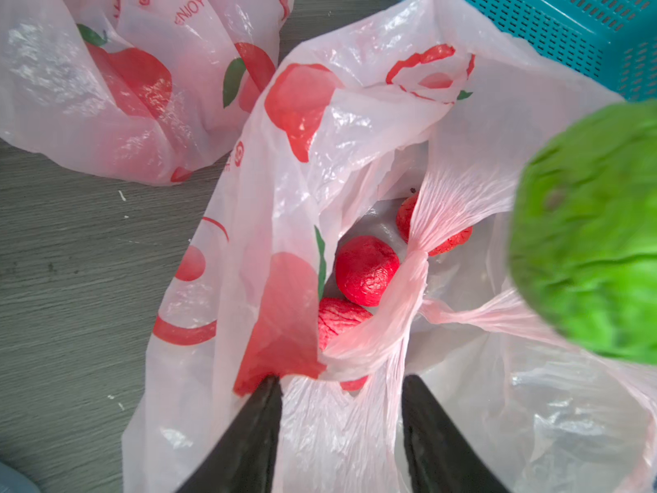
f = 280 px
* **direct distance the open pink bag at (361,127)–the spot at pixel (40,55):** 169 mm
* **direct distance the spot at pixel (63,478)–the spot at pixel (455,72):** 385 mm
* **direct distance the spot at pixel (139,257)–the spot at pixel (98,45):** 152 mm
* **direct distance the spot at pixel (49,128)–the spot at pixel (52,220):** 111 mm
